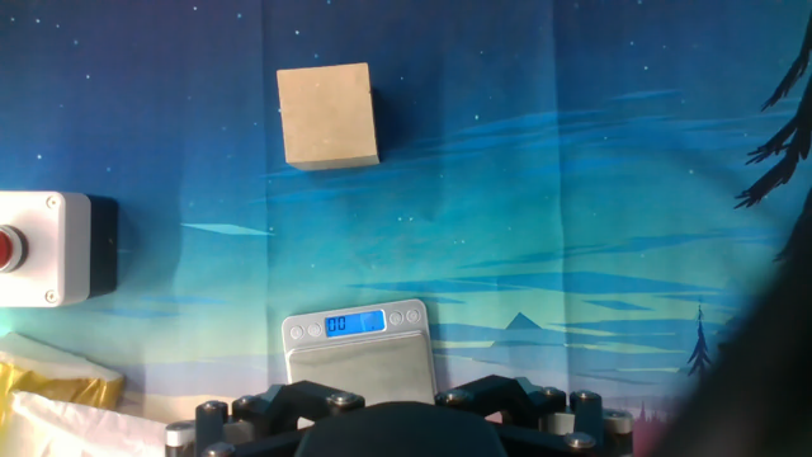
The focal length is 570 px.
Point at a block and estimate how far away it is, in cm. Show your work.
Position in the image: (330, 116)
Endpoints: (281, 122), (372, 113)
Size in pixels = √((372 − 281)² + (122 − 113)²) = 91 px
Real size ≈ 5.9 cm
Distance = focal length × real size / size in pixels = 570 × 5.9 / 91 = 37.0 cm
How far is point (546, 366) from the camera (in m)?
0.429
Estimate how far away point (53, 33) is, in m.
0.422
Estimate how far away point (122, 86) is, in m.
0.423
